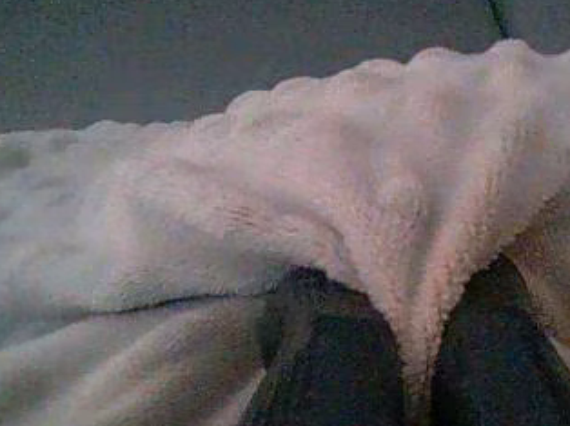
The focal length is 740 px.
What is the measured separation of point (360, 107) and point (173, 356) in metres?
0.05

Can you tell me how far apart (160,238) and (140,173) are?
0.045ft

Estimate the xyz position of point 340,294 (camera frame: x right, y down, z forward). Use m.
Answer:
(0.006, 0.009, 0.084)

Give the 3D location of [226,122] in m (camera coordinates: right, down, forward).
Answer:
(-0.010, -0.016, 0.131)

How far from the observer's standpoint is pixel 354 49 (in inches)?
20.23

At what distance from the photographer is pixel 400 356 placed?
0.07 meters

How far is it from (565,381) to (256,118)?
0.241 ft

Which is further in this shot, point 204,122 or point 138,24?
point 138,24

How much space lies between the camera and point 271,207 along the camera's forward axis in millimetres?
98

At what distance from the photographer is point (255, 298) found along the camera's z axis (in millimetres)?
104

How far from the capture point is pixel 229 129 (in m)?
0.12

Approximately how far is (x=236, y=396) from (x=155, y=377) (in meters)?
0.01

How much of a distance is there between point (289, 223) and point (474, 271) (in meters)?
0.03

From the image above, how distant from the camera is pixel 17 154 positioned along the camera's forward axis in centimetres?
17.7

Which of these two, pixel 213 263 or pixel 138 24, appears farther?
pixel 138 24

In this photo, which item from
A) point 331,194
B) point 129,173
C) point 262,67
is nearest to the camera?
point 331,194

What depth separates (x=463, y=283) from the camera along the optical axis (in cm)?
8.1

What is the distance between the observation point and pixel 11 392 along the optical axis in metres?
0.10

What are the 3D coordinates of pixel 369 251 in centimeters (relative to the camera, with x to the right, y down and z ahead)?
(1.0, 0.4, 8.3)

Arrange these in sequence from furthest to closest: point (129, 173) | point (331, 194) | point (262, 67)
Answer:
point (262, 67), point (129, 173), point (331, 194)

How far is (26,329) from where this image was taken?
0.375ft

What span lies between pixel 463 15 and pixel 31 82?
12.56 inches
